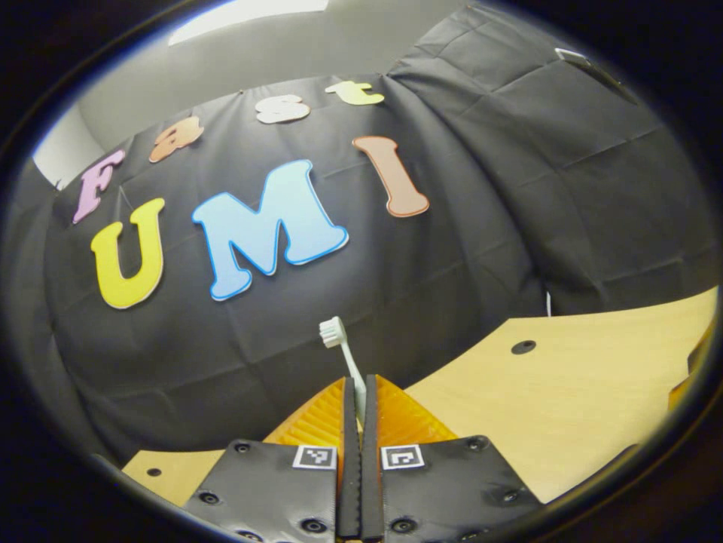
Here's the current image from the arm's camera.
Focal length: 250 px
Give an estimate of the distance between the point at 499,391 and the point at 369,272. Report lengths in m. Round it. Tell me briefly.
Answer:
0.47 metres or so.
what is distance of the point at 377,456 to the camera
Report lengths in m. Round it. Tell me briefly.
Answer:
About 0.06 metres from the camera.
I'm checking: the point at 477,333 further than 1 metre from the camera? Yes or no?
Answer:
No
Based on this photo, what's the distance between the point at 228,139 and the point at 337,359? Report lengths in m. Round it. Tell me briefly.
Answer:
roughly 0.95 metres
